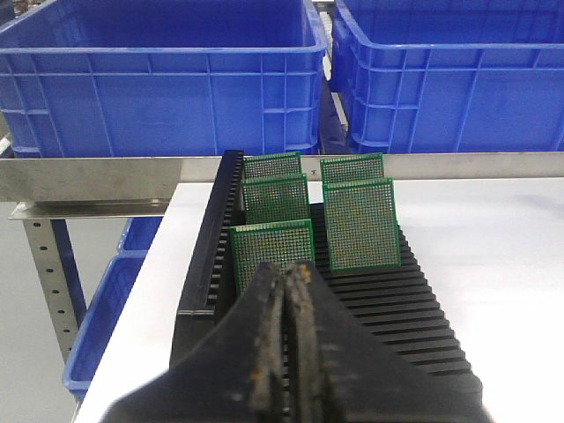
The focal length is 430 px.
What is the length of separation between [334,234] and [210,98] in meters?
0.271

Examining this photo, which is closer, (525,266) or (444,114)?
(525,266)

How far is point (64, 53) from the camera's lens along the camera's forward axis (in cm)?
50.7

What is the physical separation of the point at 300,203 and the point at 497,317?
0.190 meters

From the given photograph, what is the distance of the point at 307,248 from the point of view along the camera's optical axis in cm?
31.7

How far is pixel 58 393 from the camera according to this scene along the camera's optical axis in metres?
1.003

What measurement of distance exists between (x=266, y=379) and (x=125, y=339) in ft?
1.056

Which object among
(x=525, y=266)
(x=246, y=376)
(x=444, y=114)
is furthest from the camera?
(x=444, y=114)

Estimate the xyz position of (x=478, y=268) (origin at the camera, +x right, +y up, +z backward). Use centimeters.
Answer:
(19.1, -7.4, -42.3)

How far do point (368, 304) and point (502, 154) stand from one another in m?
0.385

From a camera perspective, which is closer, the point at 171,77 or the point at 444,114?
the point at 171,77

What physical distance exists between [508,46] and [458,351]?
39.7cm

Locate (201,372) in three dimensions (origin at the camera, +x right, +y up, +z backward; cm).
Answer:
(-1.2, -2.7, -6.4)

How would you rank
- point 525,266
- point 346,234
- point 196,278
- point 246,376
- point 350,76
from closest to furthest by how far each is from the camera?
point 246,376, point 196,278, point 346,234, point 525,266, point 350,76

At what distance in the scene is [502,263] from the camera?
1.406ft

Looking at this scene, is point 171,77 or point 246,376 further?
point 171,77

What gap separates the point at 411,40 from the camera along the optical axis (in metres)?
0.816

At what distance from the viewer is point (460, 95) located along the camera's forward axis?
0.558 m

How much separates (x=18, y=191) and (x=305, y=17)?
19.28 inches

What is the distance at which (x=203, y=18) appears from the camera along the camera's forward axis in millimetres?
784

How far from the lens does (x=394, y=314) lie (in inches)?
12.64

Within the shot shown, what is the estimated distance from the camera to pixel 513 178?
60.6 centimetres

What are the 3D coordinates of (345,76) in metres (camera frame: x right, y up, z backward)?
(0.096, 0.179, -0.669)
